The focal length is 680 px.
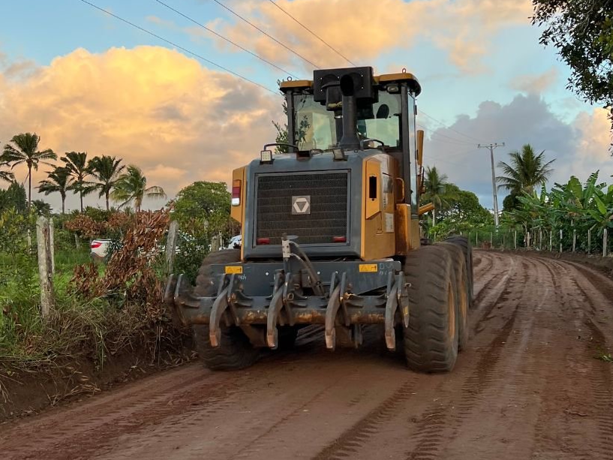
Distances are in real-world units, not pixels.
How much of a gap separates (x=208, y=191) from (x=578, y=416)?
163 feet

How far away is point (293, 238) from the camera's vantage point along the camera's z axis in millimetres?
6735

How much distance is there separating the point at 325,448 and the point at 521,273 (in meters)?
17.9

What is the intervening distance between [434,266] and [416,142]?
191 centimetres

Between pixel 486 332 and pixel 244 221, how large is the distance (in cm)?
457

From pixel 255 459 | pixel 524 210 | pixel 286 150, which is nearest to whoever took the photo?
pixel 255 459

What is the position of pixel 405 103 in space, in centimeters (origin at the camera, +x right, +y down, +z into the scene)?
(116, -148, 793)

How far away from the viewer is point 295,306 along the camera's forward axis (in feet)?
21.0

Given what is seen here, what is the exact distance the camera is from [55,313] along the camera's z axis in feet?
23.6

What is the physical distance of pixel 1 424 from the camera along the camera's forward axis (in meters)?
5.69

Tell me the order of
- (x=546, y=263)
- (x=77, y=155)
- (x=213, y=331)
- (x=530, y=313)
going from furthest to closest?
(x=77, y=155) > (x=546, y=263) > (x=530, y=313) > (x=213, y=331)

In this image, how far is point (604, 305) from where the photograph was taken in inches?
518

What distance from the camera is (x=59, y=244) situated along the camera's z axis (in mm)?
28409

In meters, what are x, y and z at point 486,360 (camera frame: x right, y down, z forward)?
(2.05, 1.49, 7.67)

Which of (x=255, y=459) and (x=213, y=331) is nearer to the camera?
(x=255, y=459)

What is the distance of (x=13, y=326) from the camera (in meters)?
6.74

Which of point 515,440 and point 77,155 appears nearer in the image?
point 515,440

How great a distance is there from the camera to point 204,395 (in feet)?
20.8

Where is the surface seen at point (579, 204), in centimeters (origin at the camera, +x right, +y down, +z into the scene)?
(1202, -112, 2948)

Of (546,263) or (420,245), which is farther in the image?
(546,263)

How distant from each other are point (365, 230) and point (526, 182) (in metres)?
48.3

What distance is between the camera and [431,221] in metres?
49.9

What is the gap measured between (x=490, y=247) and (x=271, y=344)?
46459mm
